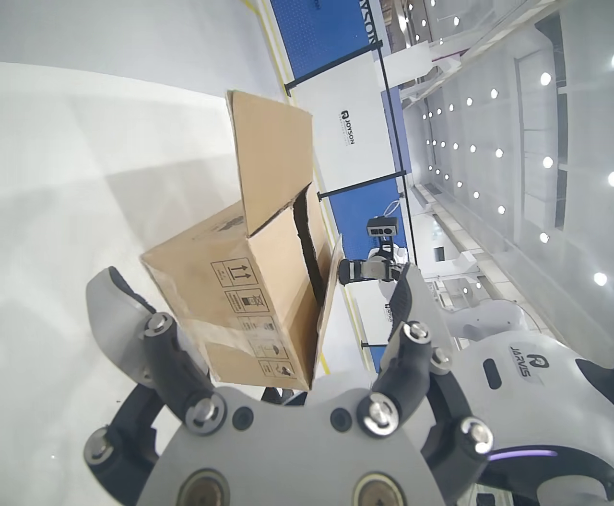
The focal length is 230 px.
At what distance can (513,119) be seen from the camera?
4.26 metres

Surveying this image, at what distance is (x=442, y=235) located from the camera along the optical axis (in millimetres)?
6136

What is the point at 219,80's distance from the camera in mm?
1526

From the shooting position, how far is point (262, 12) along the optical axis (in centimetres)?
242.7

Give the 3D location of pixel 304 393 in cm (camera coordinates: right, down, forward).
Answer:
(3.9, 46.7, 77.6)

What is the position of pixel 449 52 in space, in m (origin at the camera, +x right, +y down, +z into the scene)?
(3.077, -4.024, 4.140)

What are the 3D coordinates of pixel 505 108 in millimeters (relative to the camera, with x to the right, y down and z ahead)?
(4422, -3101, 4370)

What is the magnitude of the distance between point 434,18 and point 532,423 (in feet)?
22.70

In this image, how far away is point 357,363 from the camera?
369.5 cm

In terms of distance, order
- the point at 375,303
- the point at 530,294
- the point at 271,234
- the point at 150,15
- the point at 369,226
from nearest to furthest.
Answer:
1. the point at 271,234
2. the point at 369,226
3. the point at 150,15
4. the point at 375,303
5. the point at 530,294

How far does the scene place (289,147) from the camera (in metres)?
0.29

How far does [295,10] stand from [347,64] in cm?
84.2

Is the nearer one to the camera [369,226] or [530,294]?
[369,226]

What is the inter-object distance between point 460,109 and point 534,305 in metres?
5.06

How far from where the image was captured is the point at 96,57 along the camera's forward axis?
0.79m

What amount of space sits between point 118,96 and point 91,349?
307 mm

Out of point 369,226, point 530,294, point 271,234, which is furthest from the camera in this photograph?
point 530,294

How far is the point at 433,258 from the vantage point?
614.6 centimetres

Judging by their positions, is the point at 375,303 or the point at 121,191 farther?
the point at 375,303

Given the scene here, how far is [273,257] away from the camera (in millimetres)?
262

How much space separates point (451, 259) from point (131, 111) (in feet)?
23.95

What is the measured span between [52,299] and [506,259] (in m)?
7.29
